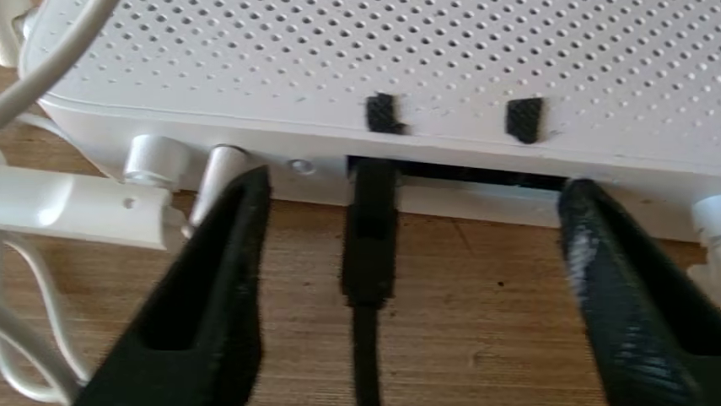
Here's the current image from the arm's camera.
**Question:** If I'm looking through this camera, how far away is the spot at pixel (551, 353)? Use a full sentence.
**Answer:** The spot at pixel (551, 353) has a depth from the camera of 0.126m.

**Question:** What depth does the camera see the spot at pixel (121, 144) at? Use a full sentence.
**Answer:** Relative to the camera, the spot at pixel (121, 144) sits at a depth of 0.128m.

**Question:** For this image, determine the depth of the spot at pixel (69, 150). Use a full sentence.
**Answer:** The camera is separated from the spot at pixel (69, 150) by 0.155m.

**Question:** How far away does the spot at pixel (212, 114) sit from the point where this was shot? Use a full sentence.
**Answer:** The spot at pixel (212, 114) appears at a camera distance of 0.115m.

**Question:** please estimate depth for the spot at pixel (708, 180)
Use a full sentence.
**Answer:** The estimated depth of the spot at pixel (708, 180) from the camera is 0.109m.

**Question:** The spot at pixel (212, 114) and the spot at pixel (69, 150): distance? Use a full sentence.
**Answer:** Taking depth into account, the spot at pixel (212, 114) and the spot at pixel (69, 150) are 0.064m apart.

